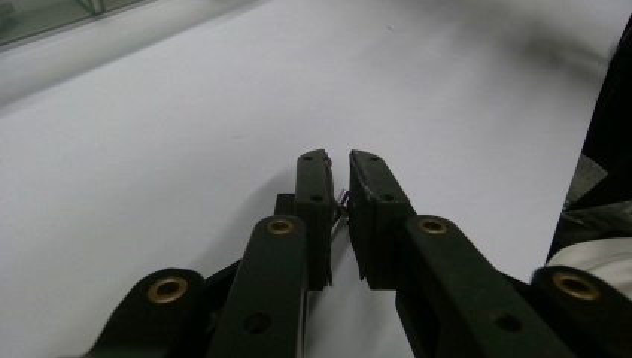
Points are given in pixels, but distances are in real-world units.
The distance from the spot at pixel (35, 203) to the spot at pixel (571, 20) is 35.8 cm.
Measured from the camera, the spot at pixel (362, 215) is 8.4 cm away.
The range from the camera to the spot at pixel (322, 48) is 15.6 cm.
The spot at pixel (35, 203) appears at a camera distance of 9.0 cm.
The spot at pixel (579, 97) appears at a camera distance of 20.1 cm.
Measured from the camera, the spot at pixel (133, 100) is 11.4 cm away.
